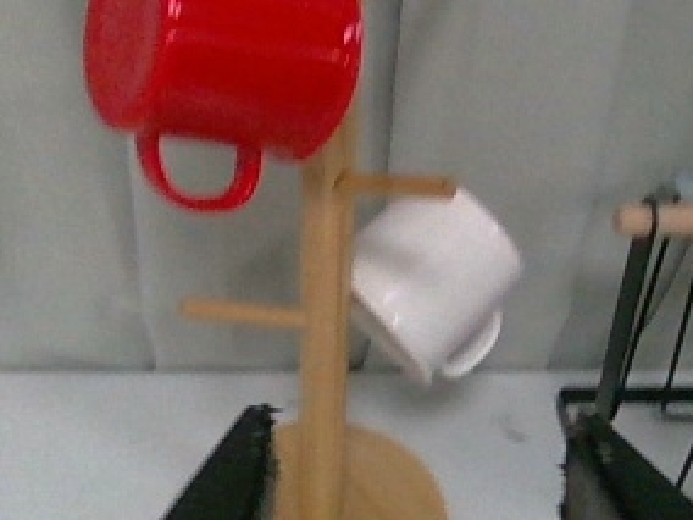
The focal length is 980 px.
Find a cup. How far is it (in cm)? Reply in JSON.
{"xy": [223, 42], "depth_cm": 29.2}
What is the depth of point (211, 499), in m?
0.083
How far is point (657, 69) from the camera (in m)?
0.453
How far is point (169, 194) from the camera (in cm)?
32.5
